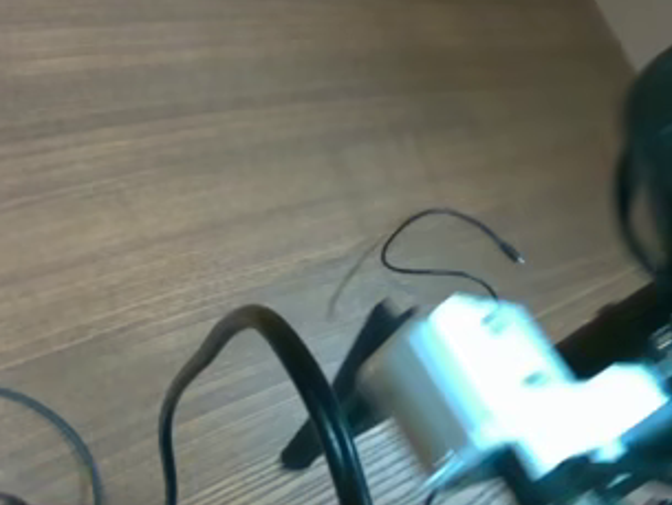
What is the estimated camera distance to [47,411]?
46.0cm

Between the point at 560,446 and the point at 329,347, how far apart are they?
413mm

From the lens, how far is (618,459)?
0.206m

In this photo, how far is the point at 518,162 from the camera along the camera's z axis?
31.42 inches

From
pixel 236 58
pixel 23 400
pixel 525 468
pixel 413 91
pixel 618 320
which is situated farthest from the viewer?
pixel 413 91

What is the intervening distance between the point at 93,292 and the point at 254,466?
0.167 meters

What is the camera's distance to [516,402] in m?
0.167

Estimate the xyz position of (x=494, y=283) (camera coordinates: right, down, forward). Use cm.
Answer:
(15.8, 3.1, 70.2)

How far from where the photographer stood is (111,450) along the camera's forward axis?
46.7cm

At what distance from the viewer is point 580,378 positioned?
22.1 cm

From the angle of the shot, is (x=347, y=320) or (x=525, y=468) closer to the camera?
(x=525, y=468)

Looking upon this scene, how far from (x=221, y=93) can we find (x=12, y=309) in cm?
26.1

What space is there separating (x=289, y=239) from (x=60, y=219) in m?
0.179

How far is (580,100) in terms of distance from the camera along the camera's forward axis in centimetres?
91.3

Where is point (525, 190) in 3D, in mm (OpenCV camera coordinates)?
(210, -68, 783)

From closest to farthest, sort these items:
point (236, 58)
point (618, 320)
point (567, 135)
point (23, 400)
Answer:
point (618, 320) → point (23, 400) → point (236, 58) → point (567, 135)

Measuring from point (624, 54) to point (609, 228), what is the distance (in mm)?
328

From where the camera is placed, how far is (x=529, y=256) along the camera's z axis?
0.743 meters

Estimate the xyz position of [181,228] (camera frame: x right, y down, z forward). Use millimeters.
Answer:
(-118, -18, 561)

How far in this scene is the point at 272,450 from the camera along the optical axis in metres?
0.519

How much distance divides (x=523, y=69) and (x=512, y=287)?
0.311 metres

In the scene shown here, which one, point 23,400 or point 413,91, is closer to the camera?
point 23,400

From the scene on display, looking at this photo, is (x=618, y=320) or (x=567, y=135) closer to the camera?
(x=618, y=320)
